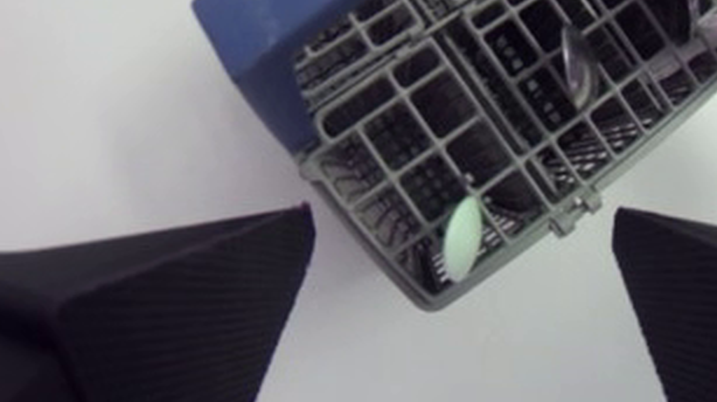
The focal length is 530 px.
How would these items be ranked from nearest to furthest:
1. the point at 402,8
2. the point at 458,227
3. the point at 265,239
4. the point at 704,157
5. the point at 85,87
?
the point at 265,239 < the point at 458,227 < the point at 402,8 < the point at 704,157 < the point at 85,87

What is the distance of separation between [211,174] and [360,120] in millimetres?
155

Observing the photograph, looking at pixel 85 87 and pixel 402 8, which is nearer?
pixel 402 8

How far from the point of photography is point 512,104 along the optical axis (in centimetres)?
16.1

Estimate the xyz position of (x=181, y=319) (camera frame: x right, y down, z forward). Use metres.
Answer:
(-0.026, 0.017, 0.072)

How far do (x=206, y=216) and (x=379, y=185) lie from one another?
0.524 feet

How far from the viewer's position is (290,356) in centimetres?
29.0

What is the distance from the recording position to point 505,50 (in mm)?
164

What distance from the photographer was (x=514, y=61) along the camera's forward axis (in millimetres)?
164

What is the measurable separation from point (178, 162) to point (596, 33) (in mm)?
229

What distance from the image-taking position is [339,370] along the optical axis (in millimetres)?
288

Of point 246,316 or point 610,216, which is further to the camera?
point 610,216

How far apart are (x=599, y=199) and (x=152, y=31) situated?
0.261 metres

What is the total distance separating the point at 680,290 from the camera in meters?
0.078

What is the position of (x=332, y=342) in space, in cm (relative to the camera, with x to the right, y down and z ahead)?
(-1.6, 7.9, 28.8)

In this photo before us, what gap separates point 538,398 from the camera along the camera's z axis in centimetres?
28.0

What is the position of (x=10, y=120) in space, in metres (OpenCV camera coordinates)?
(-0.239, -0.039, 0.301)

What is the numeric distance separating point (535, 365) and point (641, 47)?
0.190m

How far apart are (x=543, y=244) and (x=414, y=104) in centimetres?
14.8

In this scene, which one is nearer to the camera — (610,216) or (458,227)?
(458,227)

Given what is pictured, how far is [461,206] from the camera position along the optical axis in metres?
0.136

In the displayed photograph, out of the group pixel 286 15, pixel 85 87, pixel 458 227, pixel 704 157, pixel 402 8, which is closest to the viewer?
pixel 286 15

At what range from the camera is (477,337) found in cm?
28.2
